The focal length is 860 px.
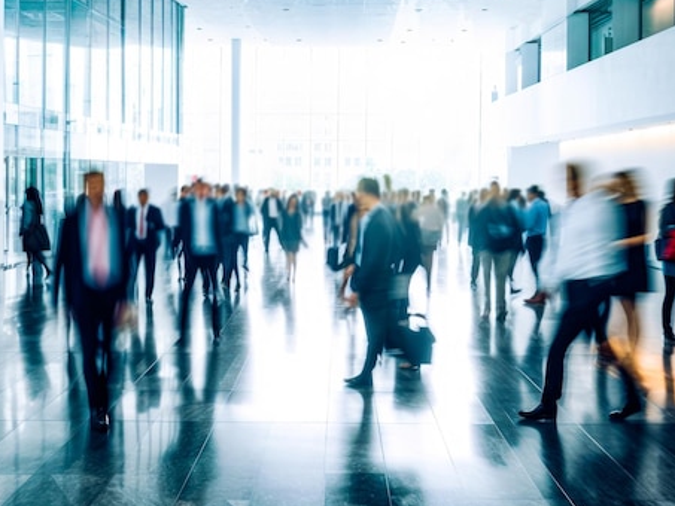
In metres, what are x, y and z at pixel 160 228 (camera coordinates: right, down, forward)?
(-2.53, -0.35, 12.24)

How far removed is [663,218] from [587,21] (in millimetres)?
15466

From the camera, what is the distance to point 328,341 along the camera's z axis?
31.7 feet

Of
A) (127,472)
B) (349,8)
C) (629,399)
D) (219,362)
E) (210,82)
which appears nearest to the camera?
(127,472)

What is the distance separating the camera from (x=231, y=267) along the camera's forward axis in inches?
527

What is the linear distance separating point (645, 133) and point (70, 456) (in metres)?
17.5

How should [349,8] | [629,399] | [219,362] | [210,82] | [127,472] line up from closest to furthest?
1. [127,472]
2. [629,399]
3. [219,362]
4. [349,8]
5. [210,82]

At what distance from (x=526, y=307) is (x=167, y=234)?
7.22 m

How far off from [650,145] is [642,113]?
84.4 inches

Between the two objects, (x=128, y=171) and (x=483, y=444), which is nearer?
(x=483, y=444)

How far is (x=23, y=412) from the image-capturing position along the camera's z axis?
6.50 meters

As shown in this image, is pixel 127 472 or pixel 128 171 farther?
pixel 128 171

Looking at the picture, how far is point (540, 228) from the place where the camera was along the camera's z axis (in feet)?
44.3

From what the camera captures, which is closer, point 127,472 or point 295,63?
point 127,472

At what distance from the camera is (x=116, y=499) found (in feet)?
15.4

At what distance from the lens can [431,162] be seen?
129 feet

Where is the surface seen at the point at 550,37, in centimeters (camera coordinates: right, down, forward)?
(631, -638, 2543)

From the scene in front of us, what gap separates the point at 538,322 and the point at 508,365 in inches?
106

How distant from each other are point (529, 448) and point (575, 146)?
68.1 feet

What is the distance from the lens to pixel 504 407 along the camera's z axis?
6.73 meters

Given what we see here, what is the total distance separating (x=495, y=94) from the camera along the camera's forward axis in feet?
116

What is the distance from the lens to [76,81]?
20.1m

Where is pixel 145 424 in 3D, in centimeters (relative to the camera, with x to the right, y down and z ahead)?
(-138, 123, 617)
